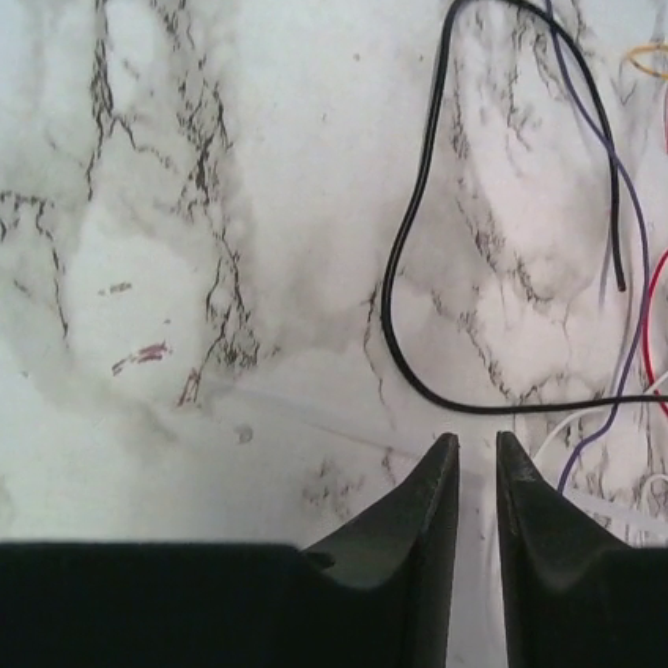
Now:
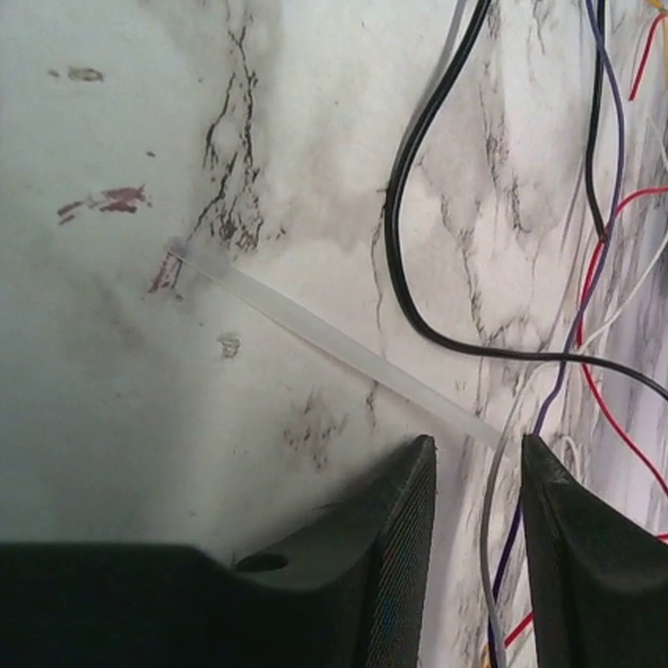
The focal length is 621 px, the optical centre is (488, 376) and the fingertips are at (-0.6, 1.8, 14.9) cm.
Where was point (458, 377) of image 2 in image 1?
[485, 435]
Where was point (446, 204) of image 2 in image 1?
[438, 297]
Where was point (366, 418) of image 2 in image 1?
[383, 476]
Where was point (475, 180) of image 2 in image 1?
[468, 271]
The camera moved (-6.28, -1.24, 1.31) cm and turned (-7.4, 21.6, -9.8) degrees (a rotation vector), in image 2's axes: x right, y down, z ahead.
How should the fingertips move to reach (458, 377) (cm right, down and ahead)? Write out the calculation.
Match in image 1: (485, 435)
Lens distortion: small
With the camera's turn undone = (485, 435) rotated by (7.4, -21.6, 9.8) degrees = (236, 333)
Disparity in x = 236 - 458 = -222 px
Pixels from centre = 236 - 488 = -252 px
Depth = (focal length * move right - pixels from centre * move ahead) / disparity = (621 * (-6.28) - (-252) * 1.31) / (-222) = (-3899.88 - (-330.12)) / (-222) = -3569.76 / (-222) = 16.1 cm
Right of the camera = (x - centre x) * depth / focal length = (458 - 488) * 16.1 / 621 = -0.8 cm
Down from the camera = (y - centre y) * depth / focal length = (377 - 376) * 16.1 / 621 = 0.0 cm
Offset = (right, down, depth) - fingertips = (-0.8, 0.0, 16.1) - (-0.6, 1.8, 14.9) = (-0.2, -1.8, 1.2) cm
Would closing now pinch that exact spot? no
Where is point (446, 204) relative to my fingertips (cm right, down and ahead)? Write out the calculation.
Match in image 1: (438, 297)
Lens distortion: small
With the camera's turn undone = (438, 297) rotated by (7.4, -21.6, 9.8) degrees = (203, 169)
Disparity in x = 203 - 446 = -243 px
Pixels from centre = 203 - 488 = -285 px
Depth = (focal length * move right - pixels from centre * move ahead) / disparity = (621 * (-6.28) - (-285) * 1.31) / (-243) = (-3899.88 - (-373.35)) / (-243) = -3526.53 / (-243) = 14.5 cm
Right of the camera = (x - centre x) * depth / focal length = (446 - 488) * 14.5 / 621 = -1.0 cm
Down from the camera = (y - centre y) * depth / focal length = (204 - 376) * 14.5 / 621 = -4.0 cm
Offset = (right, down, depth) - fingertips = (-1.0, -4.0, 14.5) - (-0.6, 1.8, 14.9) = (-0.4, -5.8, -0.4) cm
Would closing now pinch that exact spot? no
